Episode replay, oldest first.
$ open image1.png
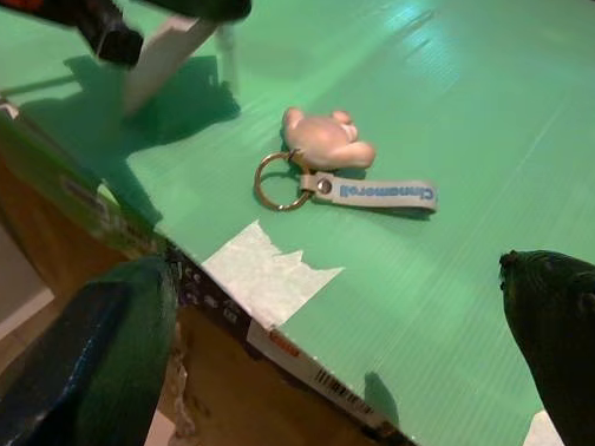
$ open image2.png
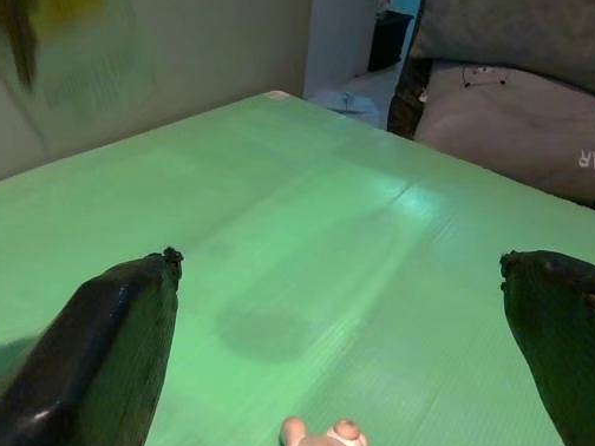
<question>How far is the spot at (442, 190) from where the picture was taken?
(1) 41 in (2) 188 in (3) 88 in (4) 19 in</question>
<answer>4</answer>
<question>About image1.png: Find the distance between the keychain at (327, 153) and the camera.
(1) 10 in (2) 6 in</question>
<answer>1</answer>
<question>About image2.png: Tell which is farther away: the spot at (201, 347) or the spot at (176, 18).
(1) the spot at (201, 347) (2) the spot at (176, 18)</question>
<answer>2</answer>
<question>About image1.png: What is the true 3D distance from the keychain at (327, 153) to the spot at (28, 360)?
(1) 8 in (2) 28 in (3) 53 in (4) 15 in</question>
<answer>1</answer>
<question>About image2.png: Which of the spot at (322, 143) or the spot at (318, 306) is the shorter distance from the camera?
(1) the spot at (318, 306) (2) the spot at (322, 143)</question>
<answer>1</answer>
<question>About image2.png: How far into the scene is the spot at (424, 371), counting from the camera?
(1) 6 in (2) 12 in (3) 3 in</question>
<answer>2</answer>
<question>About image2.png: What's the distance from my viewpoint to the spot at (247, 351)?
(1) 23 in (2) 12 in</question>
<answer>2</answer>
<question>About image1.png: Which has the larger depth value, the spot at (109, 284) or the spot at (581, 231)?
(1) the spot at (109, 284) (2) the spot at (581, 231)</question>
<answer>2</answer>
